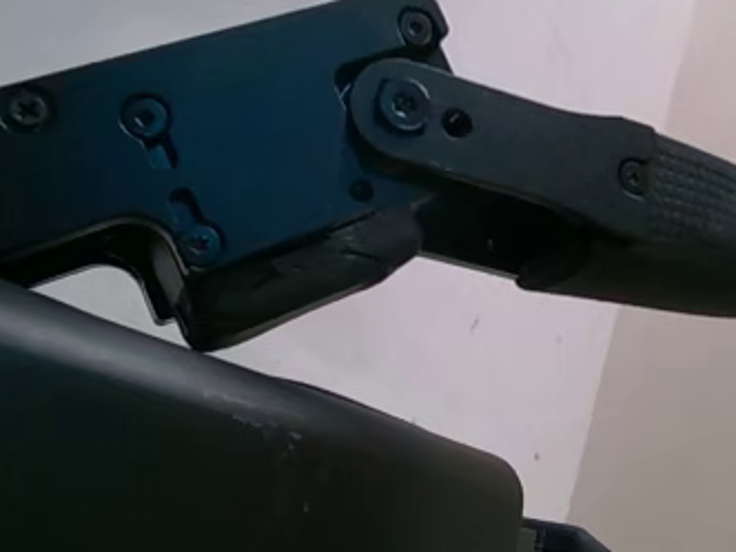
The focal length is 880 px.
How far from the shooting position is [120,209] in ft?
0.254

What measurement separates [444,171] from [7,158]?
1.50 inches

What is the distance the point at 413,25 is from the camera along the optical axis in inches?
3.53

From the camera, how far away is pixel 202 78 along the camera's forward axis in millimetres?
81

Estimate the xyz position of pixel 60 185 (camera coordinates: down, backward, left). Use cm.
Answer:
(-0.8, -7.6, 2.6)

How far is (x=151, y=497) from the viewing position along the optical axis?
2.45 inches

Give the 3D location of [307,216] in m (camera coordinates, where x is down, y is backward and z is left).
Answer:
(-0.006, -0.082, 0.005)

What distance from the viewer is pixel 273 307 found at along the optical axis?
0.083 meters

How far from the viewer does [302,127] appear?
0.083m

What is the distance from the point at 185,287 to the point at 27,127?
19mm

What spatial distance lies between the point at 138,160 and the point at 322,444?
1.17 inches

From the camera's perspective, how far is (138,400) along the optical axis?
0.062 m

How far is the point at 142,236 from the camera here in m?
0.080

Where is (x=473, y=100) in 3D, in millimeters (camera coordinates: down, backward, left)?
(-17, -86, -11)

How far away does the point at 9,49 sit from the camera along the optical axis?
0.652 ft
